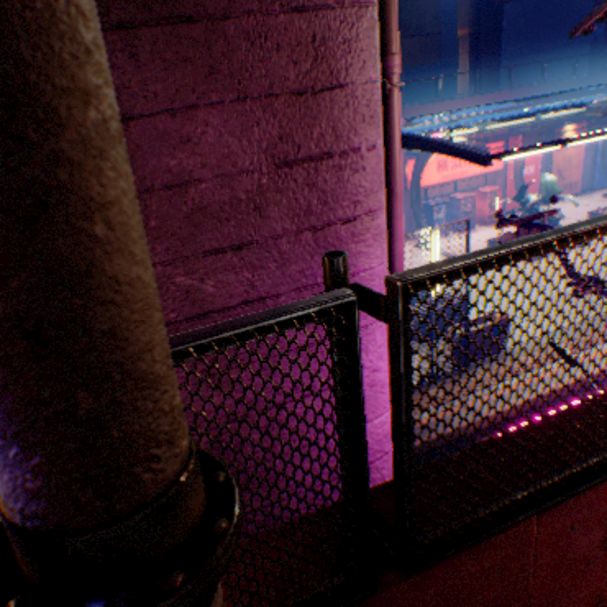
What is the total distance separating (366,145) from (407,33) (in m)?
53.2

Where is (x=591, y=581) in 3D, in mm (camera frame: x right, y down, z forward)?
(1433, 1402, 2783)

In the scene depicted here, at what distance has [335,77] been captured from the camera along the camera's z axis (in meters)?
3.12

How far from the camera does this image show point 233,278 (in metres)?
3.19

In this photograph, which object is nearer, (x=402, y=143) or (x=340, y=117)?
(x=340, y=117)

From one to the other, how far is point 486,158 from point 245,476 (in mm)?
12592

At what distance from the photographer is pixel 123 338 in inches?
17.7

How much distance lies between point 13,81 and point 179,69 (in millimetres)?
2622

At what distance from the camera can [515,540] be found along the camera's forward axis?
93.3 inches

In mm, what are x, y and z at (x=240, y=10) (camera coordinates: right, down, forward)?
(-344, -1539, 2757)

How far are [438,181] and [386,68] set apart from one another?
27.9 m

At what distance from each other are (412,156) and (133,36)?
26771 mm

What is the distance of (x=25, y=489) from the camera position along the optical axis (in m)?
0.46

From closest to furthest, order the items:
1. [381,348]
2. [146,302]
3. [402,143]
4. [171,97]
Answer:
[146,302] → [171,97] → [381,348] → [402,143]

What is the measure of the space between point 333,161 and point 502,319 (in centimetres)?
1565

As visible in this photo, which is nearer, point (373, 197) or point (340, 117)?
point (340, 117)

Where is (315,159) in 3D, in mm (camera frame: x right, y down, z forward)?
(59, -869, 3210)

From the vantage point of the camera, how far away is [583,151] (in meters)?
35.1

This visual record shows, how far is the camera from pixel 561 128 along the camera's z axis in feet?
110

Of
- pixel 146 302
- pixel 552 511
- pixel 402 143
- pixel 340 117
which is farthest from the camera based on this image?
pixel 402 143

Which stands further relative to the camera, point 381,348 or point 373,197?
point 381,348

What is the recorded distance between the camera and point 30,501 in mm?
462

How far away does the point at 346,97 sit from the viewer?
10.5 feet
